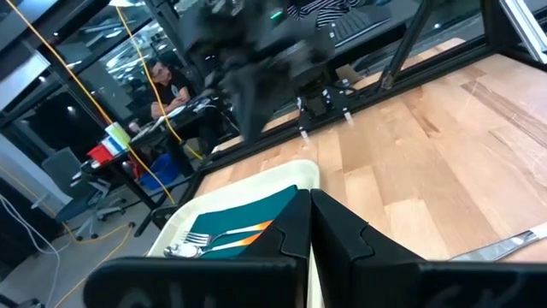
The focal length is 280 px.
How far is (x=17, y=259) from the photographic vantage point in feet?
12.63

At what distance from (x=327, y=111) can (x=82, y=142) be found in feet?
14.29

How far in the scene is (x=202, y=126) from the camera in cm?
220.3

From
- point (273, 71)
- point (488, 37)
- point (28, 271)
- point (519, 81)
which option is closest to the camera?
point (273, 71)

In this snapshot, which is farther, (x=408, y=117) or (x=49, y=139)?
(x=49, y=139)

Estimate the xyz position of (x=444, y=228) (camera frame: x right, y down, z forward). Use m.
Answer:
(0.183, 0.077, 0.298)

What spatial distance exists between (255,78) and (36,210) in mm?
5145

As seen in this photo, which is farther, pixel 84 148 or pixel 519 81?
pixel 84 148

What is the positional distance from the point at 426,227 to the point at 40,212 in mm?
5241

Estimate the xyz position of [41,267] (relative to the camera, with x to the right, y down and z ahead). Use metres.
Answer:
(-3.048, 1.432, 3.556)

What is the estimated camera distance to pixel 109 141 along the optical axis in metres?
2.41

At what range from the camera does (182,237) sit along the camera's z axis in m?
0.54

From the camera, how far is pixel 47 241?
4.04 m

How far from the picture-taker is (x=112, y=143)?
95.15 inches

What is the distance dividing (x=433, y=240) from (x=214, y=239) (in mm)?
333

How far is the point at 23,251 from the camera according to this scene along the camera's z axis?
152.51 inches

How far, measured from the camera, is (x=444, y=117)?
449mm

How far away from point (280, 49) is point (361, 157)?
11.13 inches

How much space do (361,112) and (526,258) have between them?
0.42 m

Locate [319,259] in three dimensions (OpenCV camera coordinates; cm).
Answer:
(1.4, 3.3, 8.9)

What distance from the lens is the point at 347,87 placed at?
0.66 metres

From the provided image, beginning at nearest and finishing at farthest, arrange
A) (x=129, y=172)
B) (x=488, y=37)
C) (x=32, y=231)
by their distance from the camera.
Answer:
1. (x=488, y=37)
2. (x=129, y=172)
3. (x=32, y=231)

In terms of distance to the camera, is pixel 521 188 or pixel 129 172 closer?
pixel 521 188
